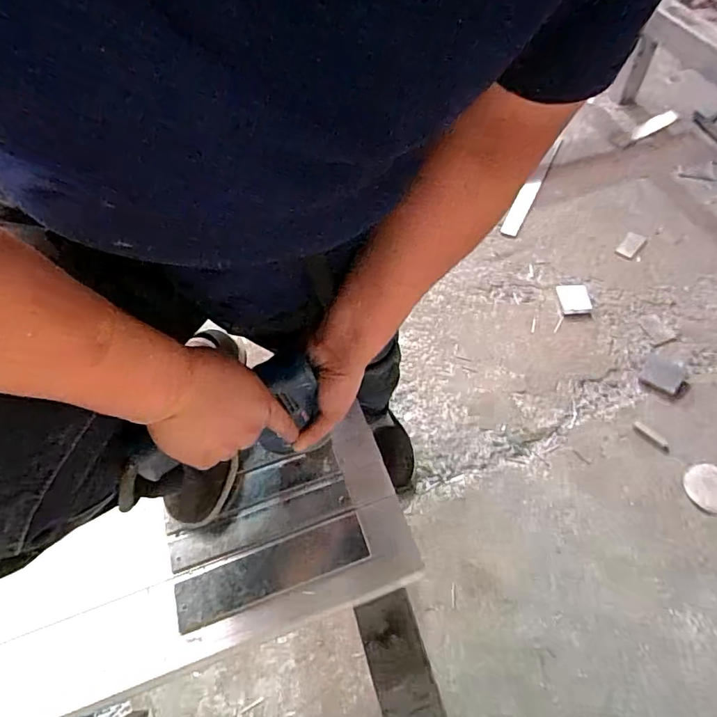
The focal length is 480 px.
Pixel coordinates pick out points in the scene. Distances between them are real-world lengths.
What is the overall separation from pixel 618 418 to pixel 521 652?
608mm

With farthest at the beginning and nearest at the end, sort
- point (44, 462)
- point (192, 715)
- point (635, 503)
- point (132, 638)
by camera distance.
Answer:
point (635, 503) > point (192, 715) > point (132, 638) > point (44, 462)

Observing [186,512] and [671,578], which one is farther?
[671,578]

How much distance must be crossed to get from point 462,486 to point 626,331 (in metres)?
0.638

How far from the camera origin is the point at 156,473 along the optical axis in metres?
0.417

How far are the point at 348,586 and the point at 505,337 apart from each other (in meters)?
0.956

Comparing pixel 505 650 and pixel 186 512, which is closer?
pixel 186 512

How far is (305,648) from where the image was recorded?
3.382ft

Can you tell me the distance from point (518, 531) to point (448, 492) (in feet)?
0.613

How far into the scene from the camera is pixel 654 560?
3.594ft

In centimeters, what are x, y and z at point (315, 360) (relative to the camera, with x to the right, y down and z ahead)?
(-4.3, 0.2, 47.8)

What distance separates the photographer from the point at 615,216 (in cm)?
159.0

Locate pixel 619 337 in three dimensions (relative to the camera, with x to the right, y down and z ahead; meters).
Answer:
(0.720, -0.057, 1.322)

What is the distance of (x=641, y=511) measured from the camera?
1142 millimetres

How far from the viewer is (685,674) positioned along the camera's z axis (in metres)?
0.988

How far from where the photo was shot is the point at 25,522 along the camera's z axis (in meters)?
0.304

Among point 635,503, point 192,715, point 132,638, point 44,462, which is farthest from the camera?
point 635,503

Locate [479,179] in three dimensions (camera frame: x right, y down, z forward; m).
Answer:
(0.088, -0.130, 0.350)

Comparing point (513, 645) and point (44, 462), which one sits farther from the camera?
point (513, 645)

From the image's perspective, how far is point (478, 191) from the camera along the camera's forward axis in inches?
14.01

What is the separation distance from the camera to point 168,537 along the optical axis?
64.4 centimetres

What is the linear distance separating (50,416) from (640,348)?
1371 millimetres

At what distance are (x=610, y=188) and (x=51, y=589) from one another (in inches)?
74.11
